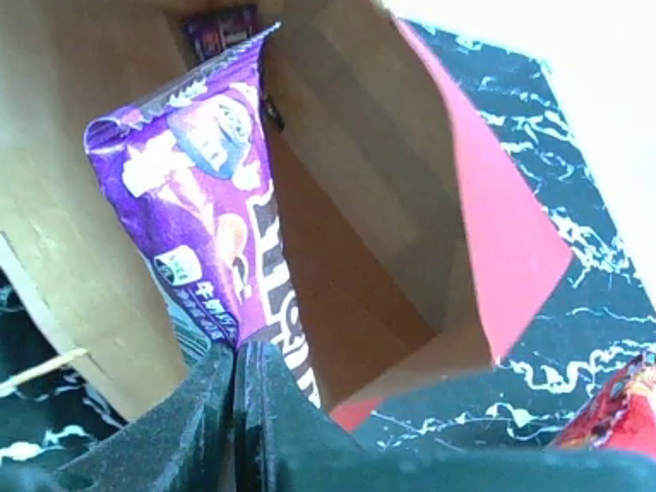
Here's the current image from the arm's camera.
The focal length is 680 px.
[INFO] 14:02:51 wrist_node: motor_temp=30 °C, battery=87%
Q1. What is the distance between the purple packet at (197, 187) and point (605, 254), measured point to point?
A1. 64.1 centimeters

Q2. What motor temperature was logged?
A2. 30 °C

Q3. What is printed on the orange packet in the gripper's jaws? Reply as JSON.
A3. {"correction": "The packet in the gripper's jaws is purple, not orange", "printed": "white lettering and cartoon-like pictures"}

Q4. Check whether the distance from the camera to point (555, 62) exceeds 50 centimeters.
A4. yes

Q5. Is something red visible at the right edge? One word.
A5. Yes

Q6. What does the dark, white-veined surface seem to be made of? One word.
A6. Marble

